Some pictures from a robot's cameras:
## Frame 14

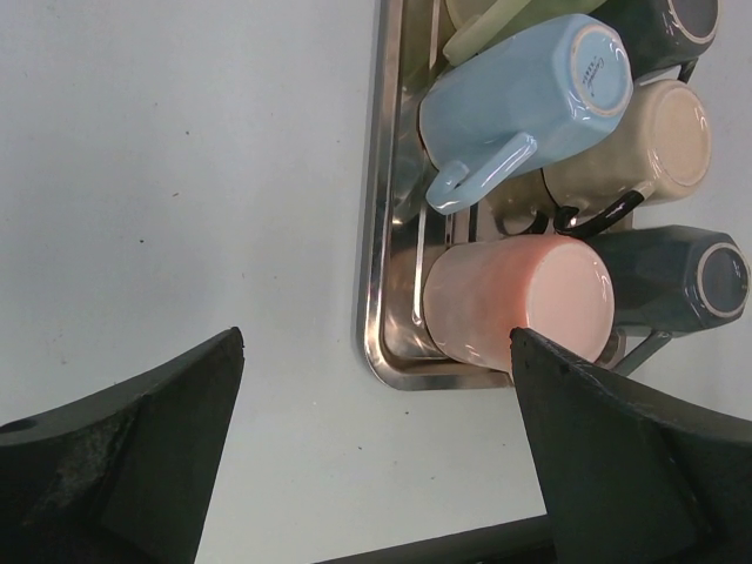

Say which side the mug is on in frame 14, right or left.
Right.
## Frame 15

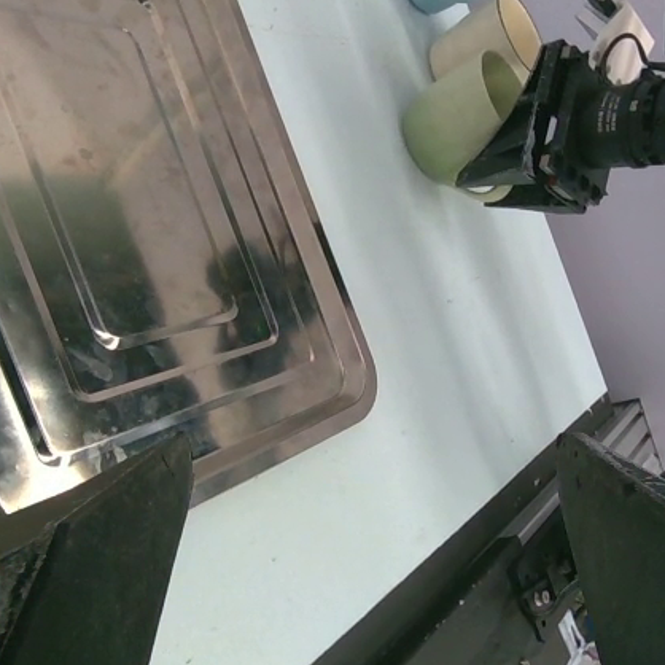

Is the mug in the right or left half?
Right.
